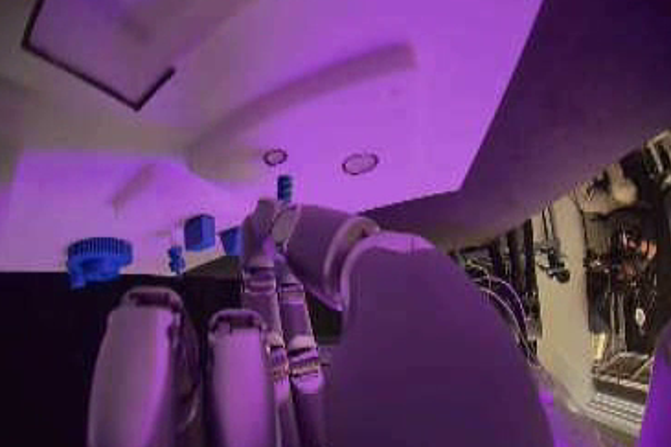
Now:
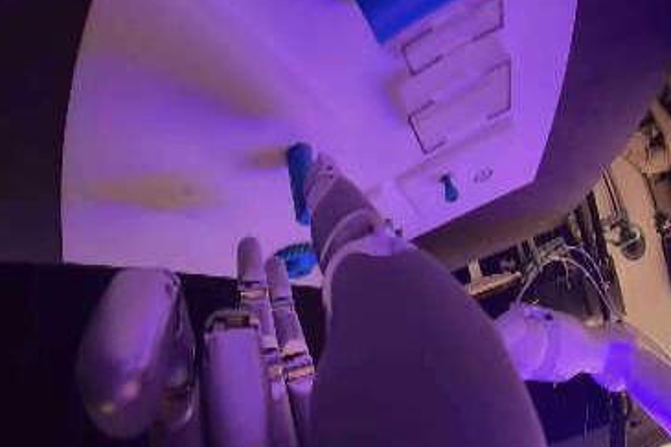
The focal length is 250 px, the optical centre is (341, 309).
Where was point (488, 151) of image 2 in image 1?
[358, 117]
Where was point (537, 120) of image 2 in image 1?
[474, 80]
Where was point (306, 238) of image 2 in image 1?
[97, 233]
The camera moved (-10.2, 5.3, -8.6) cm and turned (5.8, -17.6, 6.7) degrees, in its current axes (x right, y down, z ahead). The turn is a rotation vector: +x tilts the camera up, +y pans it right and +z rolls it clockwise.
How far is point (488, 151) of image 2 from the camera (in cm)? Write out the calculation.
Same point in image 1: (358, 117)
Lens distortion: too large to triangulate
Depth ~ 18.7 cm
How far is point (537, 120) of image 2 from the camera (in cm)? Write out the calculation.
Same point in image 1: (474, 80)
Lens distortion: too large to triangulate
Depth ~ 16.0 cm
